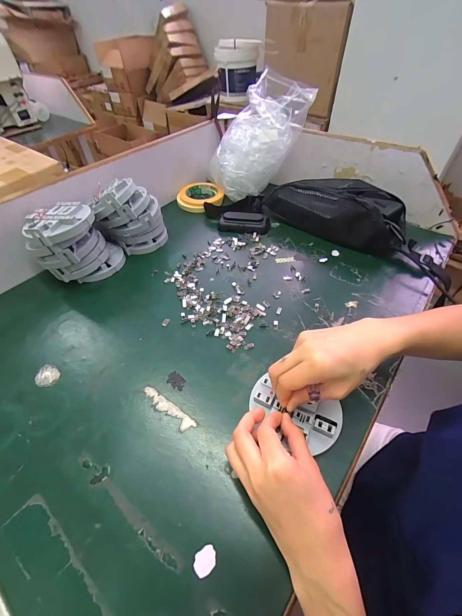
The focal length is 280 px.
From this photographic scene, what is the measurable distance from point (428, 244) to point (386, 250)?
0.110m

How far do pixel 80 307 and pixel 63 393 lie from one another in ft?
0.506

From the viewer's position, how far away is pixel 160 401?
34.1 centimetres

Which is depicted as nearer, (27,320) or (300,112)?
(27,320)

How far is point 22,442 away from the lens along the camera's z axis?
1.019 ft

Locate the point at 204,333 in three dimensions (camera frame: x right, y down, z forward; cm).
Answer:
(-3.9, 3.8, 40.8)

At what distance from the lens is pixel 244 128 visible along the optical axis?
0.567 meters

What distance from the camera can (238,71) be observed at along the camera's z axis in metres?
1.452

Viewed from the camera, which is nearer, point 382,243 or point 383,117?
point 382,243

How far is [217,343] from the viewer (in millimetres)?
396

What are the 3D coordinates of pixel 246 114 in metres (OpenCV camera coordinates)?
(0.033, -0.409, 0.581)

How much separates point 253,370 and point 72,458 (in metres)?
0.228

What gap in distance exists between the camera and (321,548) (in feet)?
0.678

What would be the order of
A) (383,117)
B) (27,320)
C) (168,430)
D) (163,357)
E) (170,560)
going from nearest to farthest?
(170,560), (168,430), (163,357), (27,320), (383,117)

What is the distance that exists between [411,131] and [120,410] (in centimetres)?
179.9

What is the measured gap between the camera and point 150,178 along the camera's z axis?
63.5 centimetres

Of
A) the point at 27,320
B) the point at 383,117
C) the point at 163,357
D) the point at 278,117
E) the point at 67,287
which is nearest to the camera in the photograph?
the point at 163,357

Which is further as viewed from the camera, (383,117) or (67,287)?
(383,117)

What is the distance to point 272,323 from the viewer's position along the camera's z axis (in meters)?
0.415

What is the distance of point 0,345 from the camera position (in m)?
0.402

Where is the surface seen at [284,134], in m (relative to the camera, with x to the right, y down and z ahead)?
(0.110, -0.354, 0.559)

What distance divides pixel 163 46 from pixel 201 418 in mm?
2285

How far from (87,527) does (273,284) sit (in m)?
0.389
